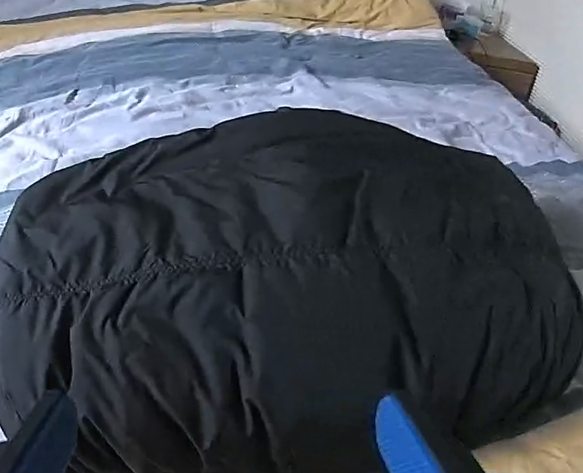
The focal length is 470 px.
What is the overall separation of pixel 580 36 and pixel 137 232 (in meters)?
1.769

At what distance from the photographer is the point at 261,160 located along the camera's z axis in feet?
1.395

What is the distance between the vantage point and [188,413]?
284 mm

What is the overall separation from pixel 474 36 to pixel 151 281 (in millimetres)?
1806

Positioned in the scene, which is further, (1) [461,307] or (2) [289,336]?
(1) [461,307]

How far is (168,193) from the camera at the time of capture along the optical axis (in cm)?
41.1

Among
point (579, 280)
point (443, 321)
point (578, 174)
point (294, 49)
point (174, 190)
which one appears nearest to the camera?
point (443, 321)

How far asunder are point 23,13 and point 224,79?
0.814 metres

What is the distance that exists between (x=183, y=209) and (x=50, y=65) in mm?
837

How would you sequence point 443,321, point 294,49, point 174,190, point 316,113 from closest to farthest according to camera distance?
point 443,321, point 174,190, point 316,113, point 294,49

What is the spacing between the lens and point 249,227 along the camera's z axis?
373mm

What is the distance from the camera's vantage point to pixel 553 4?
1480mm

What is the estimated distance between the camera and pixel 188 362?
29.7 centimetres

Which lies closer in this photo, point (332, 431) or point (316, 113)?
point (332, 431)

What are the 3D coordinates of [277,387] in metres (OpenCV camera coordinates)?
(-0.008, 0.100, 0.296)

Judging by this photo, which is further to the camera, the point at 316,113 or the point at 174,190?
the point at 316,113

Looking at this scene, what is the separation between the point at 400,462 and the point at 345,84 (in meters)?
0.917

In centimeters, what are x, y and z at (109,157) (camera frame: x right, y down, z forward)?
(-18.4, -8.3, 44.6)

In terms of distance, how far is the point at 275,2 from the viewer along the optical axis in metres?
1.273

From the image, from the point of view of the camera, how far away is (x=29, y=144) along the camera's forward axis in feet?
2.288

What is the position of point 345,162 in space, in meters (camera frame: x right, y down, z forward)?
(0.051, -0.069, 0.430)

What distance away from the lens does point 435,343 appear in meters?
0.327

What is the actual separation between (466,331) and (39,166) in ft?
2.134
